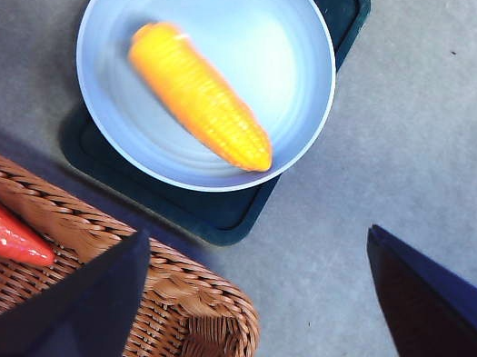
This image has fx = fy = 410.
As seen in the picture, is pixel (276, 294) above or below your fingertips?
In the picture, pixel (276, 294) is below the fingertips.
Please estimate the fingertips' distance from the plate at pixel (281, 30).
Distance is 0.273 metres.
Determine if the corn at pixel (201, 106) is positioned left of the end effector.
yes
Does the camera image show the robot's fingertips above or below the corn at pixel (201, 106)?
The robot's fingertips appear below the corn at pixel (201, 106) in the camera image.
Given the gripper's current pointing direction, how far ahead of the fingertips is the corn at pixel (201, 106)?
Estimated 0.194 metres.
